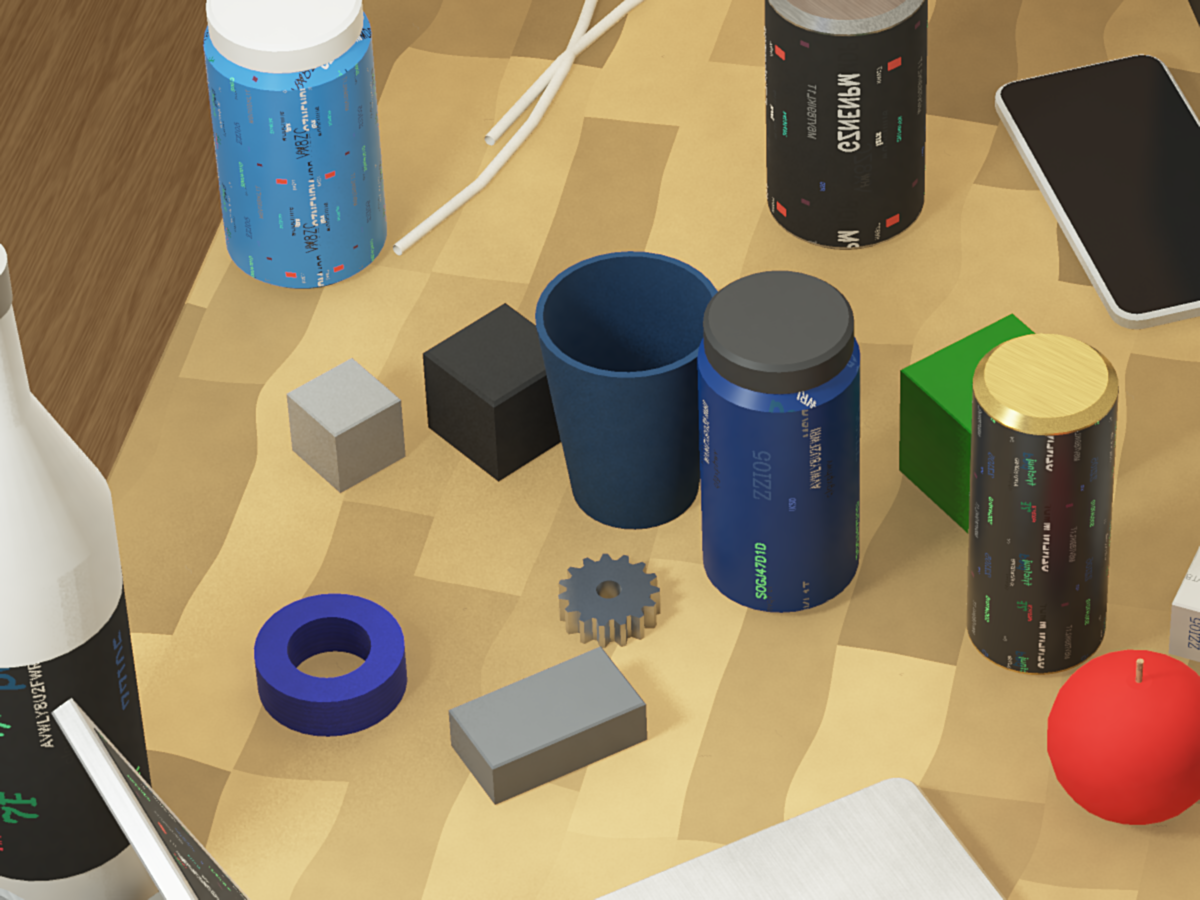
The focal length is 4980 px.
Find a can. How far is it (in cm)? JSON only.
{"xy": [1041, 503], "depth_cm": 182.0}
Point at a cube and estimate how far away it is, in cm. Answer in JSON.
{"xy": [346, 425], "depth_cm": 195.3}
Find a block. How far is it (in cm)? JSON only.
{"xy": [492, 393], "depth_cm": 194.8}
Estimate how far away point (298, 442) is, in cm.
198.1
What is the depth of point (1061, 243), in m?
2.066
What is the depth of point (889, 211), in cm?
205.4
